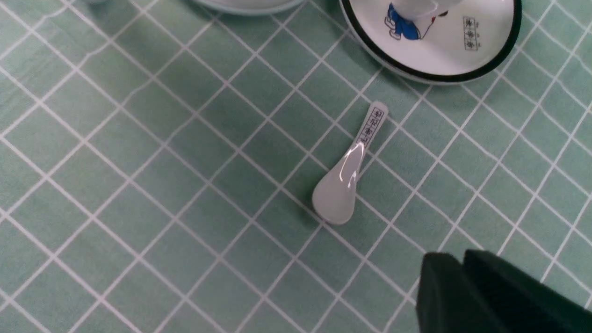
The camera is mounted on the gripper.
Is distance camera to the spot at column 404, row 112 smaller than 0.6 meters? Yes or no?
yes

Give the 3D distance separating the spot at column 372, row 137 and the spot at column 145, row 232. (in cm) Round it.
21

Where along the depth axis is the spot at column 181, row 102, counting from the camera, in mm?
370

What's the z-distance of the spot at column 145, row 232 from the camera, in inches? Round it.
13

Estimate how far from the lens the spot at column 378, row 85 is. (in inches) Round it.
16

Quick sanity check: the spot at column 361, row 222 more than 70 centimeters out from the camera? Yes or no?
no

